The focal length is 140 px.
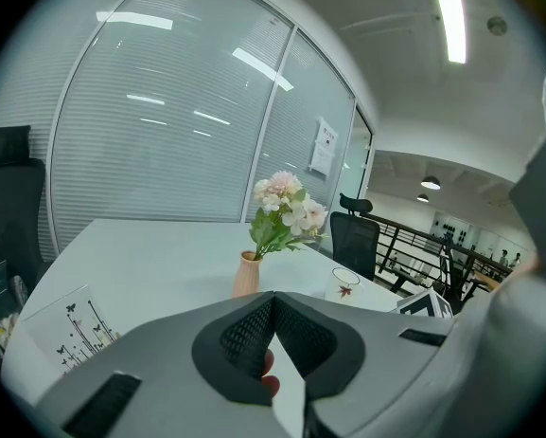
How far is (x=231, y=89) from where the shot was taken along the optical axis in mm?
617

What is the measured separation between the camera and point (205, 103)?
0.579 metres

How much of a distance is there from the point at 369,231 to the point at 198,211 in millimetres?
1314

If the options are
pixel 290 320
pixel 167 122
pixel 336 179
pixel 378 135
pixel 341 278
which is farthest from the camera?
pixel 378 135

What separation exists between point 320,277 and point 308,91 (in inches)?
52.48

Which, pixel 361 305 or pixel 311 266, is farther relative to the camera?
pixel 311 266

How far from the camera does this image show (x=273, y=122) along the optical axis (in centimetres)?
83.7

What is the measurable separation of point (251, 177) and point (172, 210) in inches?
18.94

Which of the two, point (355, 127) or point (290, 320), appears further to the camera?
point (355, 127)

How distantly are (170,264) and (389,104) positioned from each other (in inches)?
142.92

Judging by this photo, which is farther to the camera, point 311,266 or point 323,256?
point 323,256

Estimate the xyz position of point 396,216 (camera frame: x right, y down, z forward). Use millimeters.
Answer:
(3181, -56, 2968)

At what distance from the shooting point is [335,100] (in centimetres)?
113.3

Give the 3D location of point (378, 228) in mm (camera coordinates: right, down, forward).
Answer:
(943, 91, 1094)

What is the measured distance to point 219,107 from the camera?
0.623m

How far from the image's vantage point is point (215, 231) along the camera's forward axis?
668mm

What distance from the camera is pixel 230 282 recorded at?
0.369 meters

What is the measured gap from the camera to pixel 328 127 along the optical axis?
3.836 ft

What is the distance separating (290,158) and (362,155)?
1.674 m

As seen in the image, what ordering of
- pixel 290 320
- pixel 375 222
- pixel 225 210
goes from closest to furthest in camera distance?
pixel 290 320
pixel 225 210
pixel 375 222

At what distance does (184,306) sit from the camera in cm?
25.0

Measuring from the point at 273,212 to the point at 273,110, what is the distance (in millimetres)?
914

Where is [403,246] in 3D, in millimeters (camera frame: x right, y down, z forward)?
(2871, 605, 2449)
